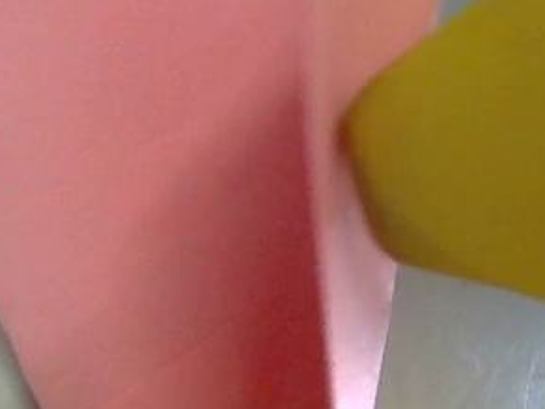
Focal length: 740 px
**In this picture, how far from the camera is the paper near <165, 191>?**
8.3 cm

**nearer the camera? pixel <391, 40> or pixel <170, 169>**
Pixel <170, 169>

**Quick one: pixel <90, 88> or pixel <353, 38>, which is farther out from the camera?**
Pixel <353, 38>

